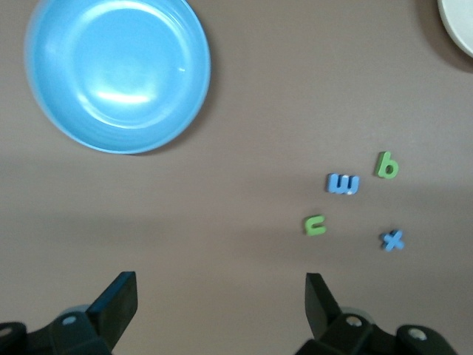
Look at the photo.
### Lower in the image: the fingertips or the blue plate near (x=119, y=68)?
the fingertips

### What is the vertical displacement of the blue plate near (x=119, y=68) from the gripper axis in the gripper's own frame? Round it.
up 7 inches

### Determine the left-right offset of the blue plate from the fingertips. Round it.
left 5 inches

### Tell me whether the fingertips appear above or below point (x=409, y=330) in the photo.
above

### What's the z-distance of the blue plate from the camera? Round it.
13 inches

